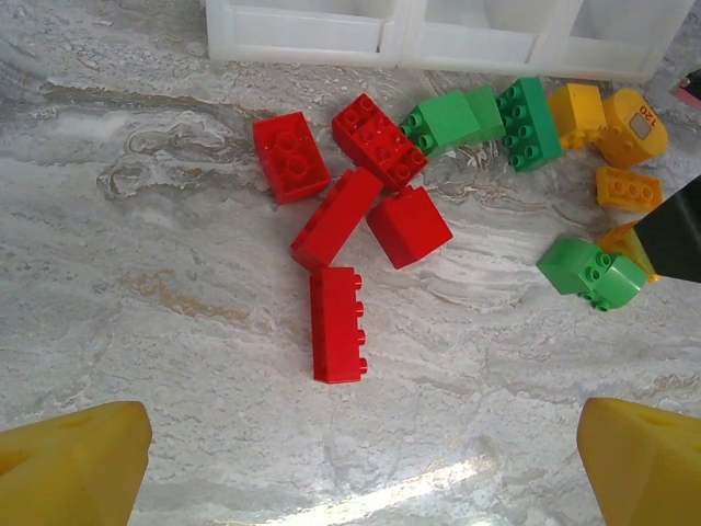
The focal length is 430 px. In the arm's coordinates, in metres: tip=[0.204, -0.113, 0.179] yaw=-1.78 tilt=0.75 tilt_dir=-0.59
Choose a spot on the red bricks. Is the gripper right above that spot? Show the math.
Red bricks: pixel (334, 322)
Going straight down, the gripper lands at: (267, 391)
Offset right in the image ~ 0.032 m
Offset up in the image ~ 0.037 m
Image right, in the arm's axes = (cos(yaw), sin(yaw)) = (cos(-1.78), sin(-1.78)) = (-0.208, -0.978)
Image up, in the arm's axes = (-sin(yaw), cos(yaw)) = (0.978, -0.208)
Move = offset right * image right + offset up * image up = 0.032 * (-0.208, -0.978) + 0.037 * (0.978, -0.208) = (0.030, -0.039) m
New position = tip + move = (0.204, -0.113) + (0.030, -0.039) = (0.234, -0.152) m
Distance to move = sqrt(0.030**2 + (-0.039)**2) = 0.049 m
Lined up (within 0.02 m)? 0.049 >= 0.02, so no
